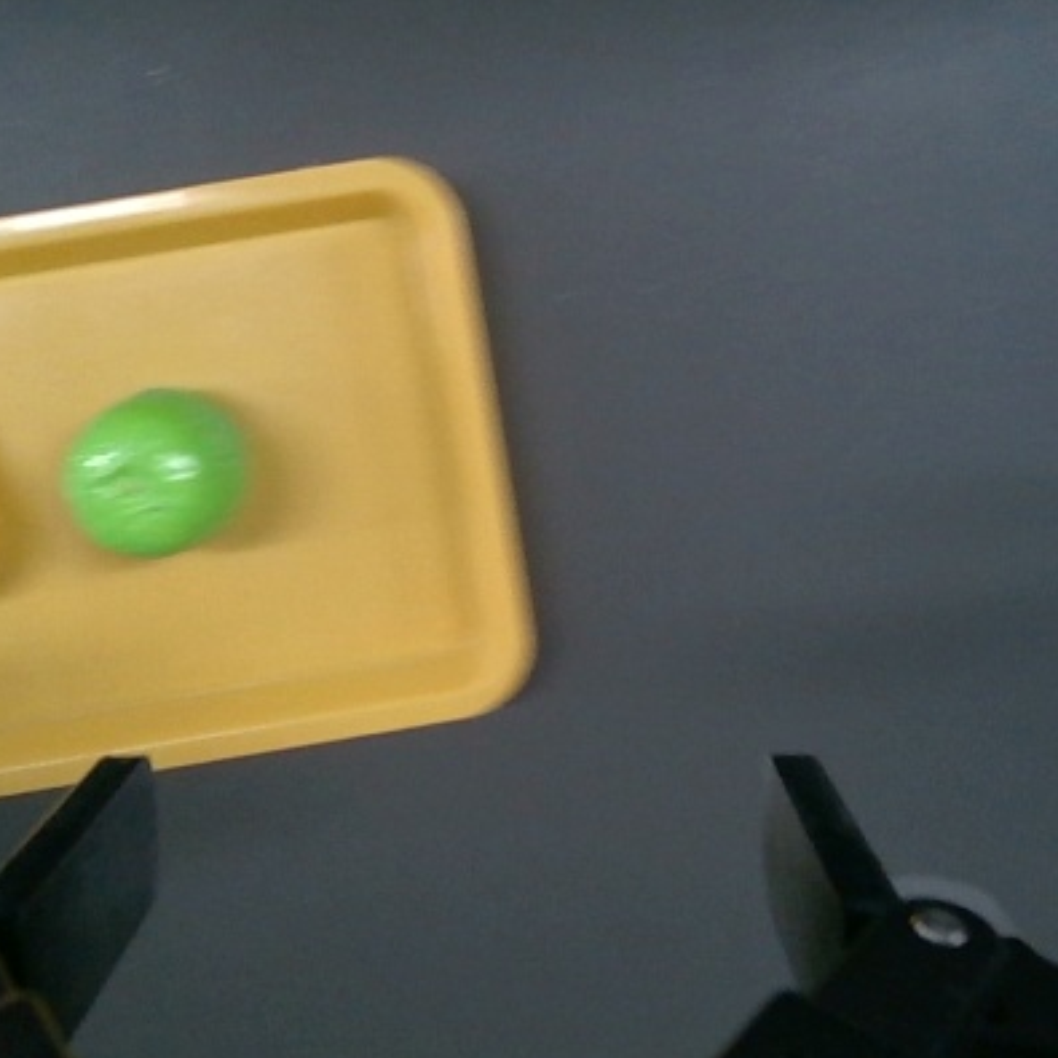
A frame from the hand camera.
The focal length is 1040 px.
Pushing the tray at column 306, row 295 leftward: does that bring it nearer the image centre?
No
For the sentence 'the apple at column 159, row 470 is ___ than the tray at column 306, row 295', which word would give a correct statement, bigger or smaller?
Smaller
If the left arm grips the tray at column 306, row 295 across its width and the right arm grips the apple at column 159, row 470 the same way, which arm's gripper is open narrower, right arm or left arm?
Right arm
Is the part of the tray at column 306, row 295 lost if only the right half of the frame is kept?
Yes
